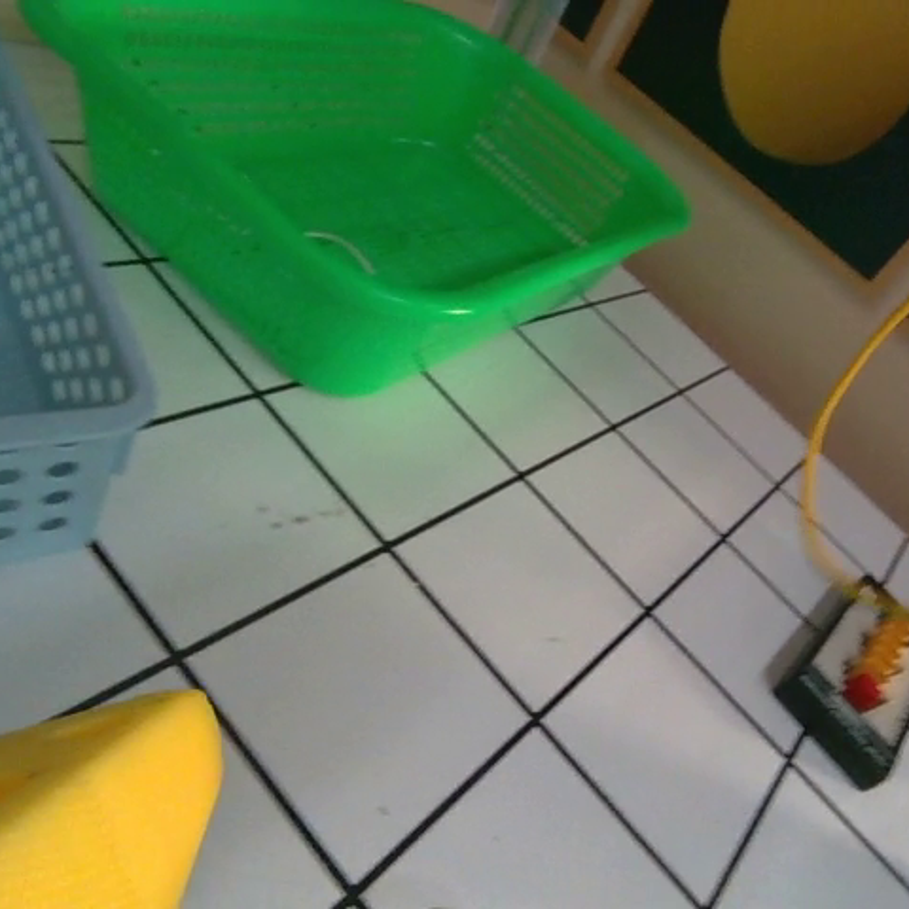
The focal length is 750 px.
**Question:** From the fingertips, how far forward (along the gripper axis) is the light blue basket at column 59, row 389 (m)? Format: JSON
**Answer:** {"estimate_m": 0.192}

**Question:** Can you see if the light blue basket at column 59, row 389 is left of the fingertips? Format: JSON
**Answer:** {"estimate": true}

